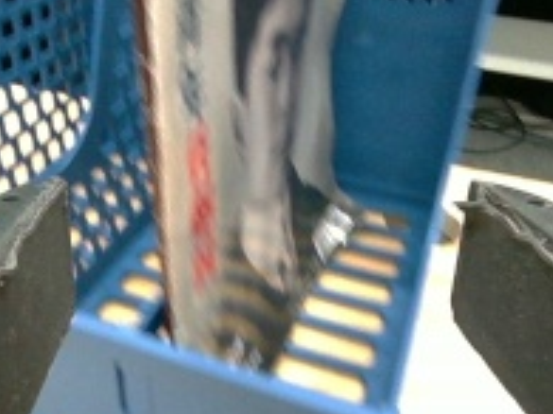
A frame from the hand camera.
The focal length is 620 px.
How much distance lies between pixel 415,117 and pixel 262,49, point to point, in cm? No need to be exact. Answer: ~18cm
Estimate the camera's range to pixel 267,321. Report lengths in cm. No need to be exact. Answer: ~28cm
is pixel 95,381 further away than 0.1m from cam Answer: yes
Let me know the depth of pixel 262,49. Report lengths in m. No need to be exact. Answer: ~0.23m
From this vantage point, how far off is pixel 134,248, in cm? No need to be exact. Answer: ~36cm
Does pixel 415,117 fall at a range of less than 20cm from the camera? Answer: no
